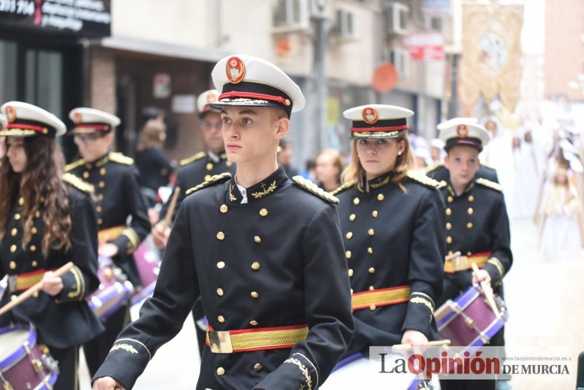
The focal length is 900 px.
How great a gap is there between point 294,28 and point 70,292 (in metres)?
18.2

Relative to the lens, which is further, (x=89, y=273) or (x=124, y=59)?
(x=124, y=59)

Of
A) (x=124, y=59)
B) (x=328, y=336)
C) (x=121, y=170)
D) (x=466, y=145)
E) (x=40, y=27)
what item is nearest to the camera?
(x=328, y=336)

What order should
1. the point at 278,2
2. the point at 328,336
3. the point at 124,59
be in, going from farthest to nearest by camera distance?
the point at 278,2
the point at 124,59
the point at 328,336

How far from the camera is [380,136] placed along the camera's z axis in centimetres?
490

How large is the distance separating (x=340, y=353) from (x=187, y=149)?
16.8 m

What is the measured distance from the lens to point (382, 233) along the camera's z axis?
4.81m

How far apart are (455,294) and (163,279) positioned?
3.31 m

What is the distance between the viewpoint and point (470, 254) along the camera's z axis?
6227mm

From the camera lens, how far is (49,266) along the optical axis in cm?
527

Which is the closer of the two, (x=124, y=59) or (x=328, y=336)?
(x=328, y=336)

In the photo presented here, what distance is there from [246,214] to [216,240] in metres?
0.14

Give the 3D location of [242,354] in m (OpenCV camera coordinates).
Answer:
(-0.18, 0.57, 3.21)

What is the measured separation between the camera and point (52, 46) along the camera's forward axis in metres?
14.5

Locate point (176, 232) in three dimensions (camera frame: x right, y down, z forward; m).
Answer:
(-0.44, 0.14, 3.38)

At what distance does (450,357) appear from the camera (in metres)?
4.99

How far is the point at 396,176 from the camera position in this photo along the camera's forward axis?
499 centimetres

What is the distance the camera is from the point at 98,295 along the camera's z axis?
6188 mm

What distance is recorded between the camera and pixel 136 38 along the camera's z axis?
1692 cm

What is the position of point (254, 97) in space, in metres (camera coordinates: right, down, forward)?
(-0.14, -0.35, 3.22)

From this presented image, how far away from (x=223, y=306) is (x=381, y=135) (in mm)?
1966

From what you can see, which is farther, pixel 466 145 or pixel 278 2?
pixel 278 2

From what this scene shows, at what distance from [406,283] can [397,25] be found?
2576cm
